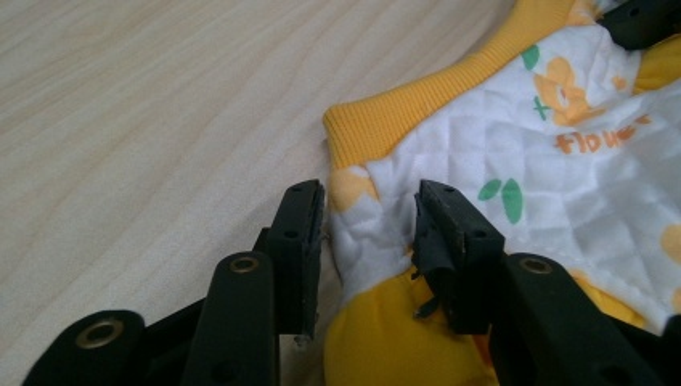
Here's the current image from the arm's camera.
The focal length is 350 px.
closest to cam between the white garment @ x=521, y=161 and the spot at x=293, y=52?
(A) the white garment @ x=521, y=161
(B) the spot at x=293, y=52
(A)
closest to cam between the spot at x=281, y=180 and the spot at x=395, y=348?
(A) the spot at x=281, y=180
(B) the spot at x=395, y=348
(B)
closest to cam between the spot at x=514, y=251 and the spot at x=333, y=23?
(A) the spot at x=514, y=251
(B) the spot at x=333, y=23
(A)
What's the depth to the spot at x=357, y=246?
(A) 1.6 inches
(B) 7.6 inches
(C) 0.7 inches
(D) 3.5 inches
(D)
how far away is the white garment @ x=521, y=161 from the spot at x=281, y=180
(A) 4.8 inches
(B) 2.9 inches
(B)
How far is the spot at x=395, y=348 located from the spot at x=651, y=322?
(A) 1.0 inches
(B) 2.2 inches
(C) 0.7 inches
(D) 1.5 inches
(B)
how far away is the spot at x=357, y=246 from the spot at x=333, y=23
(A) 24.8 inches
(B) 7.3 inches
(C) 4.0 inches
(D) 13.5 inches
(C)
